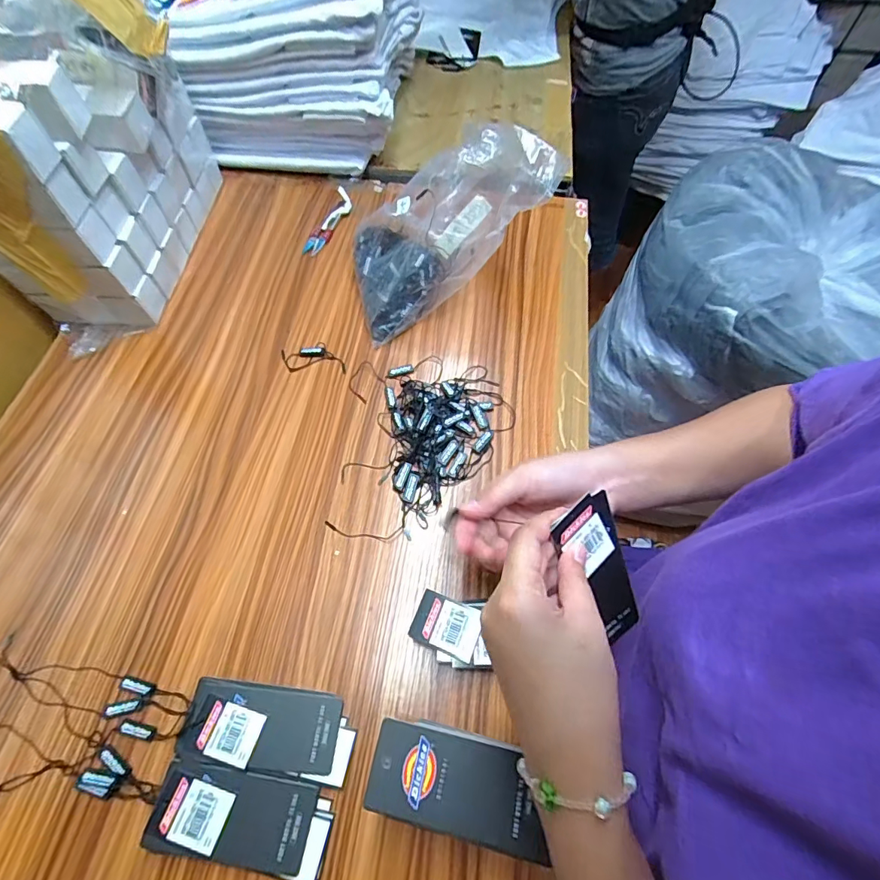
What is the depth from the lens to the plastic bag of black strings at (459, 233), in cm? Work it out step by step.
Edges: (365, 320), (556, 149)
Real size parallel to the image plane ≈ 28.1 cm
Size in pixels = sqrt((556 - 365)^2 + (320 - 149)^2) = 256 px
Focal length ≈ 460 px
Depth = focal length * real size / size in pixels = 460 * 28.1 / 256 = 50.5 cm
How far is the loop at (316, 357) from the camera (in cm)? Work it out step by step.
Edges: (281, 358), (342, 359)
Real size parallel to the image plane ≈ 6.9 cm
Size in pixels = sqrt((342 - 281)^2 + (359 - 358)^2) = 61 px
Depth = focal length * real size / size in pixels = 460 * 6.9 / 61 = 52.0 cm
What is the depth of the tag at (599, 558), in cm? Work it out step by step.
Edges: (574, 505), (616, 640)
Real size parallel to the image plane ≈ 9.3 cm
Size in pixels = sqrt((616 - 574)^2 + (640 - 505)^2) = 141 px
Depth = focal length * real size / size in pixels = 460 * 9.3 / 141 = 30.3 cm
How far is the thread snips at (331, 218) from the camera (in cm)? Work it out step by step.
Edges: (343, 186), (303, 254)
Real size parallel to the image plane ≈ 10.5 cm
Size in pixels = sqrt((343 - 303)^2 + (254 - 186)^2) = 79 px
Depth = focal length * real size / size in pixels = 460 * 10.5 / 79 = 61.1 cm
